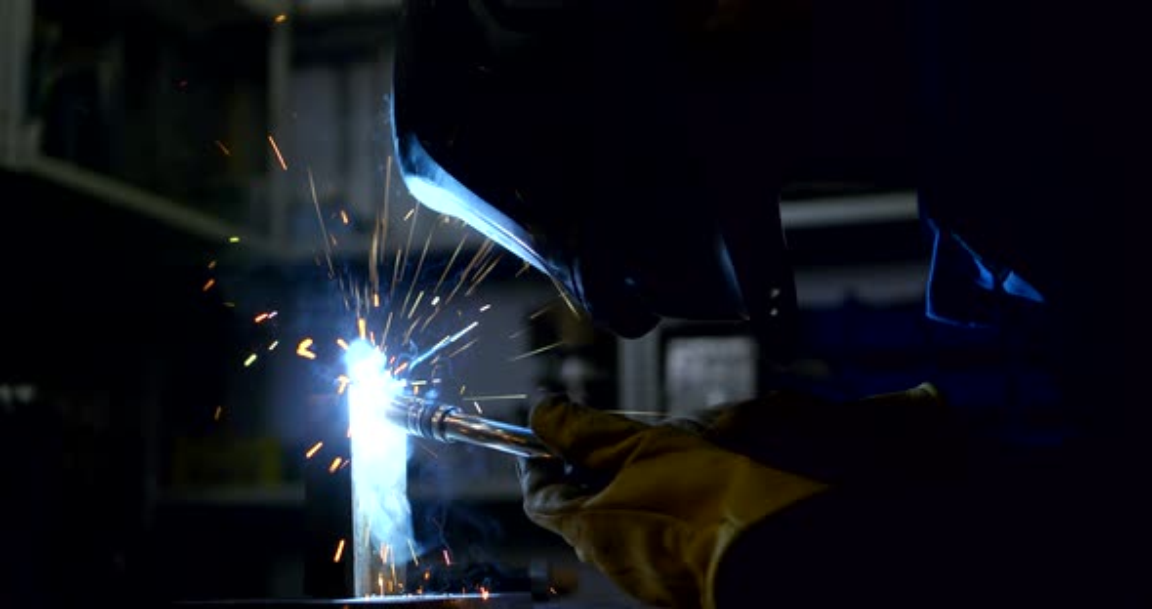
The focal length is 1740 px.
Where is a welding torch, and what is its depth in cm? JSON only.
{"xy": [461, 426], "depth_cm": 113.1}
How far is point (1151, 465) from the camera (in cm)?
93.9
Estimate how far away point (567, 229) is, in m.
1.149
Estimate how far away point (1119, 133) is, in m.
0.960
